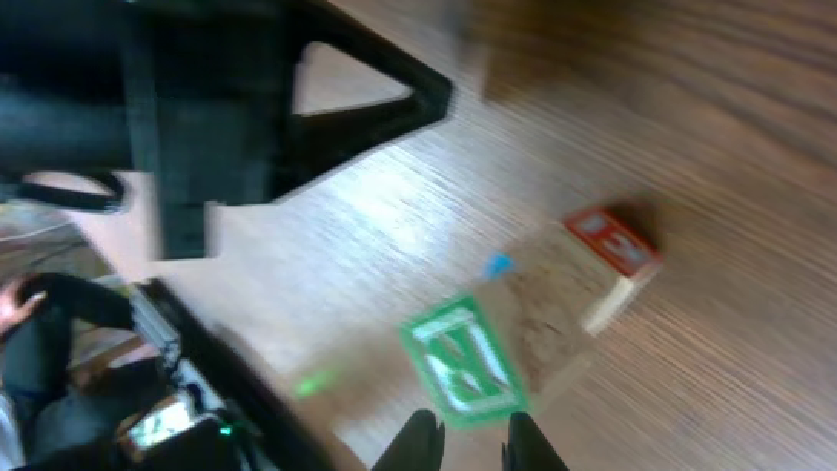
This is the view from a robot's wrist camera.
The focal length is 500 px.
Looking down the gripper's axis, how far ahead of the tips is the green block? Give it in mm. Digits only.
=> 19
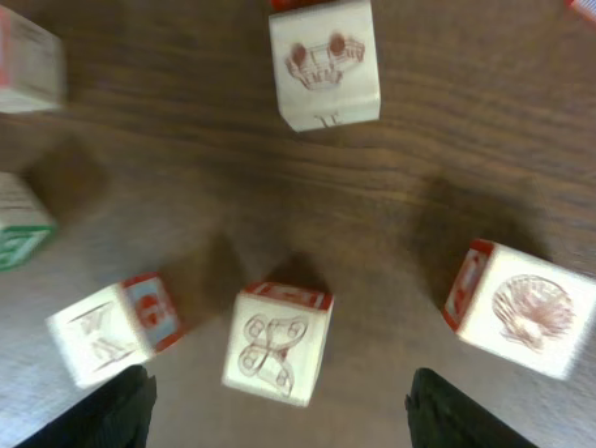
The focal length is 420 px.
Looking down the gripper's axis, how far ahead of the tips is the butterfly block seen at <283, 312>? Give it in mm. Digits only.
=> 48
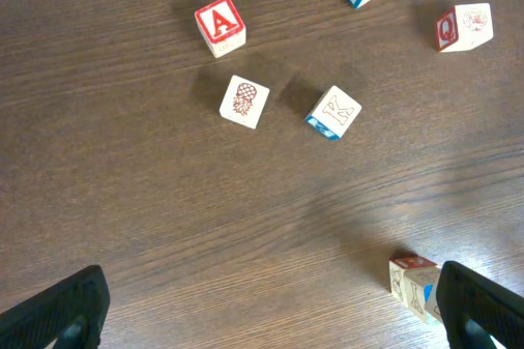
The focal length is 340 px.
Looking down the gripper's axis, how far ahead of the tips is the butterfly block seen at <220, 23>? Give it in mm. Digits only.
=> 212
